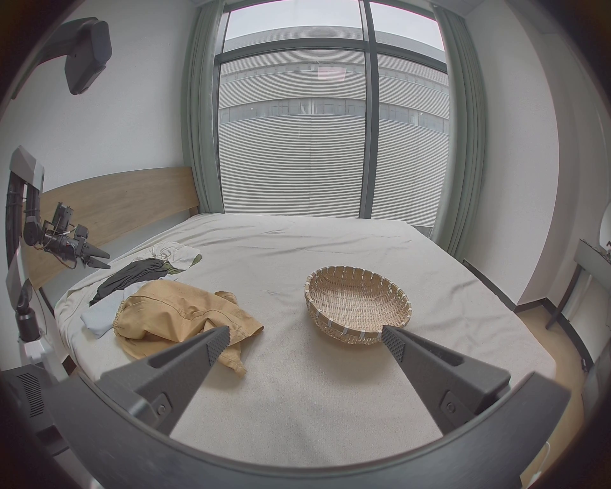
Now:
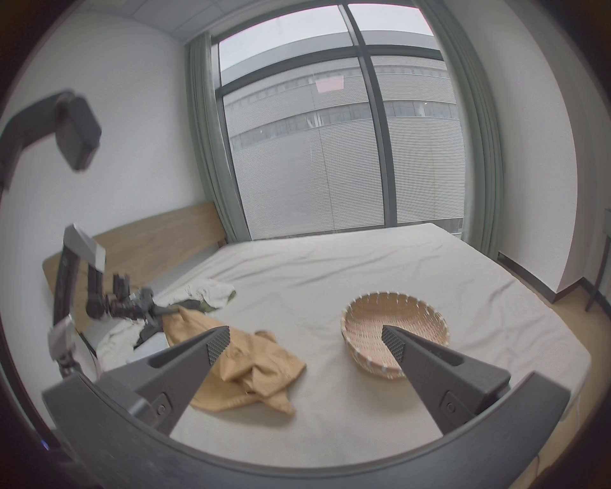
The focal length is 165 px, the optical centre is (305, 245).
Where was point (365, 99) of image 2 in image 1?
[362, 97]
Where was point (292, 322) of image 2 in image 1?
[256, 287]
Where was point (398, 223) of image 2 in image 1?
[372, 218]
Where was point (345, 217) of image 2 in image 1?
[321, 203]
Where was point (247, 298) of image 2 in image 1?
[212, 263]
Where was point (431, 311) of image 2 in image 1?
[394, 289]
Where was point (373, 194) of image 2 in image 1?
[353, 189]
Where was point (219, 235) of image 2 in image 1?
[191, 202]
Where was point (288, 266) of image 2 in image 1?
[258, 239]
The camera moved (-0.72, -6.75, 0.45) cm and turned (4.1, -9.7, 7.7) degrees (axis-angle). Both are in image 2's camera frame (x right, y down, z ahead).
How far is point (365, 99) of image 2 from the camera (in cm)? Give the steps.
In image 1: (362, 97)
Lens distortion: too large to triangulate
Estimated depth ≈ 107.4 cm
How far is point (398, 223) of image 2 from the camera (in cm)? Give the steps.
In image 1: (372, 218)
Lens distortion: too large to triangulate
Estimated depth ≈ 127.8 cm
